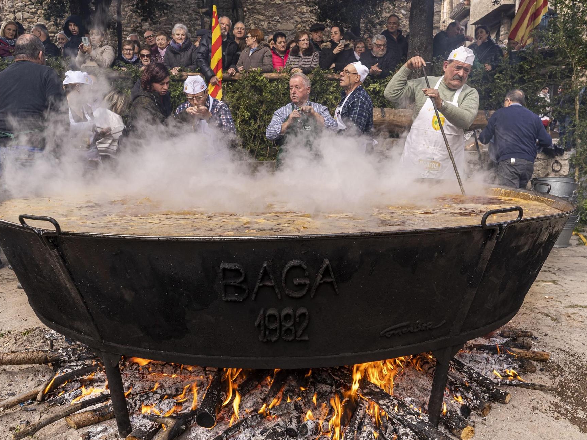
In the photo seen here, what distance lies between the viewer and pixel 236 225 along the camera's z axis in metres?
2.21

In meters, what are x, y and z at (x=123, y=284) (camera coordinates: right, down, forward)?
(-0.71, 0.27, 1.90)

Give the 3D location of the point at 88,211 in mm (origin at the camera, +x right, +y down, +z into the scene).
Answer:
(-1175, -51, 2627)

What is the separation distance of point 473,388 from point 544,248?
3.15ft

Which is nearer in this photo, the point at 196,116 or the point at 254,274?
the point at 254,274

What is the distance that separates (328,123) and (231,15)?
751 cm

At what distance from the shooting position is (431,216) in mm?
2486

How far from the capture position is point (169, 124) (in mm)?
4958

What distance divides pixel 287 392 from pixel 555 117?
7.57 metres

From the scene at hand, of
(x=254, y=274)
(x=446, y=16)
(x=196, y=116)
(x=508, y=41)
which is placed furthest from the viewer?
(x=446, y=16)

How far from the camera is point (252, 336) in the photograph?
75.5 inches

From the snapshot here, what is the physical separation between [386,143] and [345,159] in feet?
12.2

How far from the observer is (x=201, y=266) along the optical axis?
179cm

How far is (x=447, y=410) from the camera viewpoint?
8.11 ft

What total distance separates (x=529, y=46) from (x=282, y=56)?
15.4 feet

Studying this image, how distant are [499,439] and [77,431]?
2213 millimetres

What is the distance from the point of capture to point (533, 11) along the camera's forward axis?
997 cm

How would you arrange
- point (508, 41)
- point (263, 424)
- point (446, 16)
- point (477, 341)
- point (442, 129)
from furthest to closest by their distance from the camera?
point (446, 16) > point (508, 41) > point (442, 129) > point (477, 341) > point (263, 424)

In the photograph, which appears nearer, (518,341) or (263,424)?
(263,424)

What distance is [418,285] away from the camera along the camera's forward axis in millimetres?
1965

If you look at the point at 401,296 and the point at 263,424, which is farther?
the point at 263,424

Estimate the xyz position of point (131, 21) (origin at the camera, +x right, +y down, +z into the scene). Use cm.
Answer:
(-618, -757, 1750)

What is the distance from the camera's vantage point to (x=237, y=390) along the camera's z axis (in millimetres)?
2484
